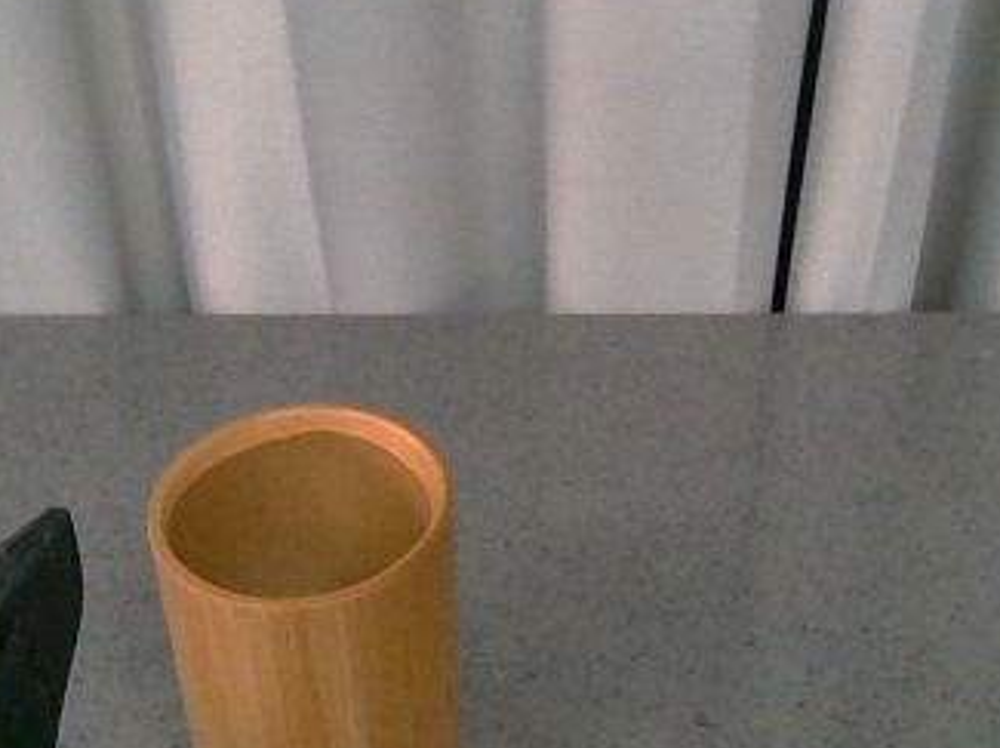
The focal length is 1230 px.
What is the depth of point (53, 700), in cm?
9.6
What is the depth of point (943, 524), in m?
0.504
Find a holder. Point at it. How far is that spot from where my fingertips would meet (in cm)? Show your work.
Where the fingertips would meet: at (556, 546), depth ≈ 10.0 cm
Holder: at (309, 654), depth ≈ 30.4 cm
Ahead = object depth - fingertip depth = 30.4 - 10.0 = 20.4 cm
Right of the fingertips ≈ -4.5 cm
Down from the fingertips ≈ 7.2 cm
Total distance = sqrt(ahead^2 + right^2 + down^2) = sqrt(20.4^2 + (-4.5)^2 + 7.2^2) = 22.1 cm
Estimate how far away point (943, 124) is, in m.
0.618
